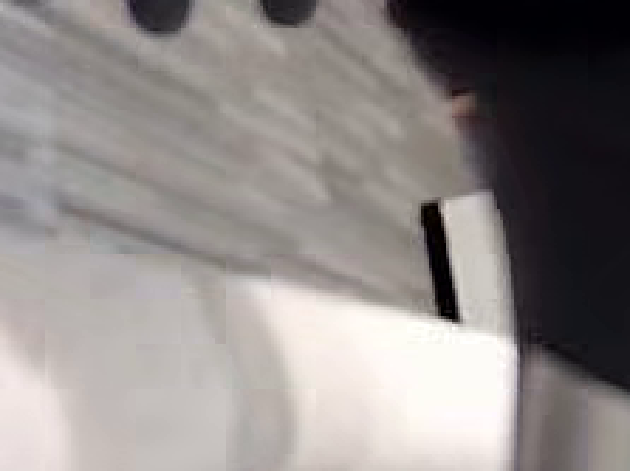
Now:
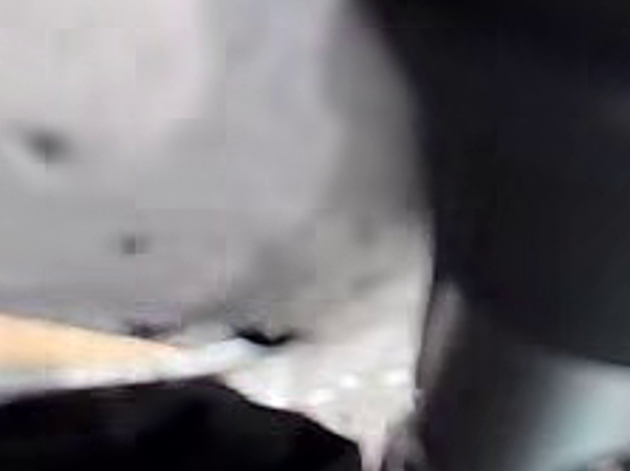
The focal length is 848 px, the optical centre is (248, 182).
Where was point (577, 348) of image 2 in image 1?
on the gripper
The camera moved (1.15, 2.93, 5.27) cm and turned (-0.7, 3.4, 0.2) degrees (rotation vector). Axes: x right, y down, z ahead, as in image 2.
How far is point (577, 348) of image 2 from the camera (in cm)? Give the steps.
In image 1: it moves with the camera, so can't triangulate
Estimated depth ≈ 7.3 cm
